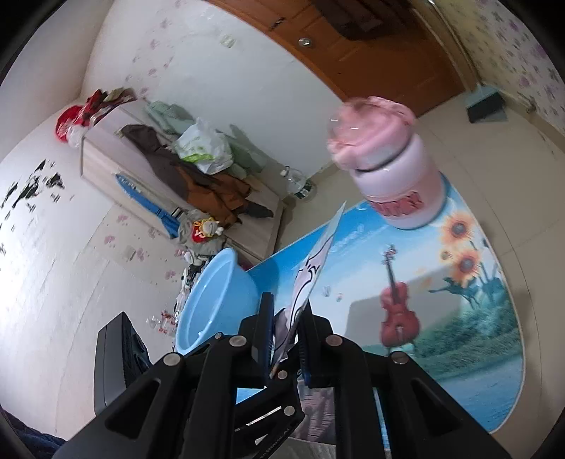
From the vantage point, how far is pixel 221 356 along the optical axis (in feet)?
0.223

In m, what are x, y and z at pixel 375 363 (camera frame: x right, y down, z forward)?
(0.035, 0.046, 0.068)

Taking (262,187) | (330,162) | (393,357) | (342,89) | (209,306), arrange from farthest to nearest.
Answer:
(262,187)
(330,162)
(342,89)
(209,306)
(393,357)

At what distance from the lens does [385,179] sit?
21.4 cm

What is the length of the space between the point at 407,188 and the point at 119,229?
1681 mm

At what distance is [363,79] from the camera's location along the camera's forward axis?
1053mm

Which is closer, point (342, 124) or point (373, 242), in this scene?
point (342, 124)

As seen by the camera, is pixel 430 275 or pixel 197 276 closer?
pixel 430 275

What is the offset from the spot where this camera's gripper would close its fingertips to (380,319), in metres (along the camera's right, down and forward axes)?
(0.113, 0.053, 0.096)

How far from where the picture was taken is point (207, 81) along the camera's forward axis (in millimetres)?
1191

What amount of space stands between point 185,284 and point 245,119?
1271 mm

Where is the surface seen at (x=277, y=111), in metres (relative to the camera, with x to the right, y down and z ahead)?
(-0.043, -0.955, 1.362)

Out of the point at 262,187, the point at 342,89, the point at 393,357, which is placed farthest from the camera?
the point at 262,187

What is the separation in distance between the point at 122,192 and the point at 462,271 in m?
1.713

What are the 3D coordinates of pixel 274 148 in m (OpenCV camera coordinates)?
(-0.072, -0.753, 1.608)

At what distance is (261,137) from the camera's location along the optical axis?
1547 mm

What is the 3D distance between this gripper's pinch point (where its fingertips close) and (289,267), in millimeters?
307

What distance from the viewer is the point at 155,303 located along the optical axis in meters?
1.270

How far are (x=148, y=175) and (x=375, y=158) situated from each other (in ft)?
4.390

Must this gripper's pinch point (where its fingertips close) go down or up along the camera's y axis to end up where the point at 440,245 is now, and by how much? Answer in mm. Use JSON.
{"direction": "up", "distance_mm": 34}

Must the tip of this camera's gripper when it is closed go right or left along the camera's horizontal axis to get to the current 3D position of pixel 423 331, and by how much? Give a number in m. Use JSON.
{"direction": "right", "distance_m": 0.143}

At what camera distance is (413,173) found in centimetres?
19.9

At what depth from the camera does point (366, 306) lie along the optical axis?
25.1 cm

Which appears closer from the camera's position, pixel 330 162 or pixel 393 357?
pixel 393 357

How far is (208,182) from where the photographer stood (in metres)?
1.184

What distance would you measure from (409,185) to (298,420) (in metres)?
0.243

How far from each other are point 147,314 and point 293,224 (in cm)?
130.0
